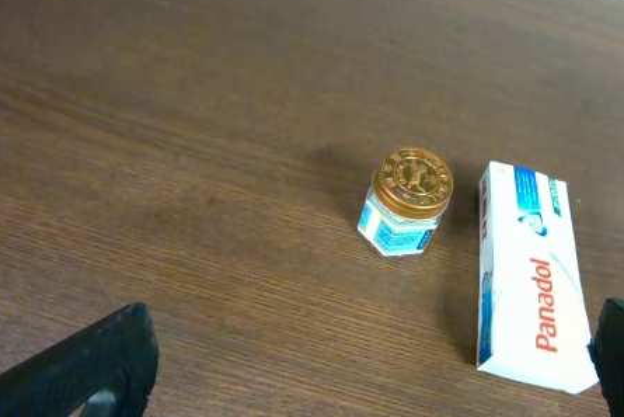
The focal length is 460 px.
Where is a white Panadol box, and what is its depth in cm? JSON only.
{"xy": [532, 277], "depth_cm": 23.0}
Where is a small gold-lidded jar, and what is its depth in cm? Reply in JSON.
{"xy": [407, 202], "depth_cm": 21.7}
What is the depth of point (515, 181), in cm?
27.3
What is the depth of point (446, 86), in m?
0.368
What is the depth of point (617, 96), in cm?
41.2
